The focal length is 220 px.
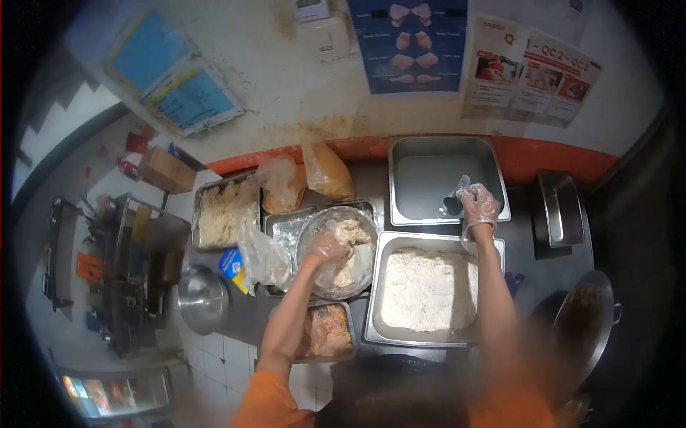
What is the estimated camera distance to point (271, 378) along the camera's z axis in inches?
10.48

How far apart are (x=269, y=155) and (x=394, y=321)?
0.640 meters

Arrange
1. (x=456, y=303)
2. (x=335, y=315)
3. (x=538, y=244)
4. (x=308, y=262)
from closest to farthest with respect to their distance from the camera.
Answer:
(x=308, y=262)
(x=456, y=303)
(x=335, y=315)
(x=538, y=244)

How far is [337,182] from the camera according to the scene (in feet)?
2.105

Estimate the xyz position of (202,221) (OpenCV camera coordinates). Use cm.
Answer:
(-61.8, 3.2, 78.0)

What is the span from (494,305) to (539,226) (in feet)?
2.199

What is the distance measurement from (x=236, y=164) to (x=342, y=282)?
56.5cm

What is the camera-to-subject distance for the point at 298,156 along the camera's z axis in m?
0.656

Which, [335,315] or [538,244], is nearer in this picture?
[335,315]

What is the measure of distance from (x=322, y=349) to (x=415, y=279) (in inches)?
13.47

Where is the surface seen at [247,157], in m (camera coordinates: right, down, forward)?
(-0.353, -0.201, 0.694)

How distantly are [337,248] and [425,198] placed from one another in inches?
13.23

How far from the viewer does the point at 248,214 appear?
689 millimetres

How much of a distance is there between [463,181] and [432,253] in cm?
21.4

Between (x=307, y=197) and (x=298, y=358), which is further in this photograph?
(x=307, y=197)

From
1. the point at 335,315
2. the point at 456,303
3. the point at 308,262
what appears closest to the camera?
the point at 308,262

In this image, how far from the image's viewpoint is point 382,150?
64.3 centimetres

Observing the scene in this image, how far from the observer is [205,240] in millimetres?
748

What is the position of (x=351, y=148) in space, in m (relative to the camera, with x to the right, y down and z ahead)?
(0.010, -0.197, 0.640)

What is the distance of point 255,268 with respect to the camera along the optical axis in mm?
452

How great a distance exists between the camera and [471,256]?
55.8cm

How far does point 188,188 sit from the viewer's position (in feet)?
7.643
